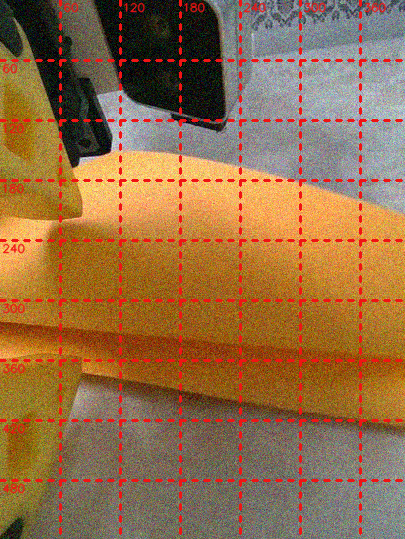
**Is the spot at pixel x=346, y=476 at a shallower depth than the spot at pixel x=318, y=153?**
yep

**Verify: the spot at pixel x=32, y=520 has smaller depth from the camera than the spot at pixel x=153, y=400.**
yep

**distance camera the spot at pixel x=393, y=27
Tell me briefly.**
Maybe 28.2 in.

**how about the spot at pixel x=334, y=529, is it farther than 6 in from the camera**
nope

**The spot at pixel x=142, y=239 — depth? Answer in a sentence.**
The depth is 4.0 in.

